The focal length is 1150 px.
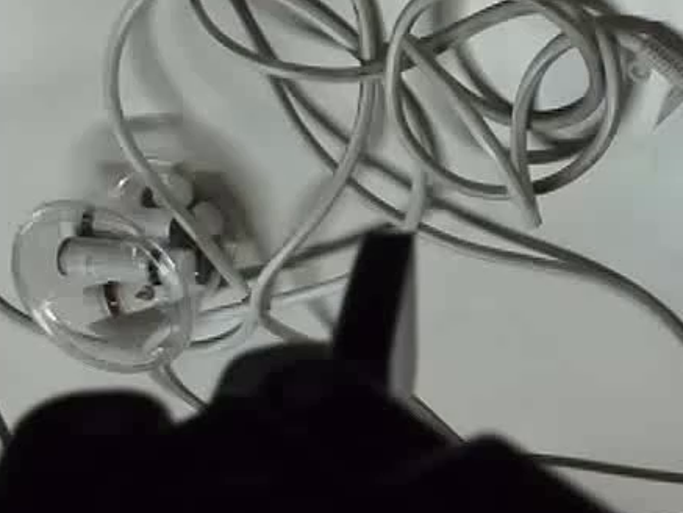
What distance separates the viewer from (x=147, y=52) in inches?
26.80

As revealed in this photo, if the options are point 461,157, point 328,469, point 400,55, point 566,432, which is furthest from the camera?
point 566,432

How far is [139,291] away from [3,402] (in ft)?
0.801

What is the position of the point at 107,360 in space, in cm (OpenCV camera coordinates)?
(-13.9, 6.1, 73.4)

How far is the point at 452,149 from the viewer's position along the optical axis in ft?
2.094

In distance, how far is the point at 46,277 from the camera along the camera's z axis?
2.375 ft

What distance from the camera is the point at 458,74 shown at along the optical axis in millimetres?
608

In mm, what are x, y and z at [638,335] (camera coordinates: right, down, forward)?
(172, 46, 653)

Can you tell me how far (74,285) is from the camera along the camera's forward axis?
2.362ft

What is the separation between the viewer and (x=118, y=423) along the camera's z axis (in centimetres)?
11.2

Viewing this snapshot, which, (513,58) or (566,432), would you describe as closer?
(513,58)

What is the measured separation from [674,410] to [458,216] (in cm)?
17.4

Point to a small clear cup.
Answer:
(110, 290)

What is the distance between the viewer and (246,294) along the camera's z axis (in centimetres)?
71.5

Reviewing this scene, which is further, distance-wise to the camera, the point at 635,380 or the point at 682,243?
the point at 635,380

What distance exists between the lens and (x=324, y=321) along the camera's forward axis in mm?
740

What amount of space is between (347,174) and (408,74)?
0.210 feet

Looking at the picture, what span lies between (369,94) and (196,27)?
0.113 metres
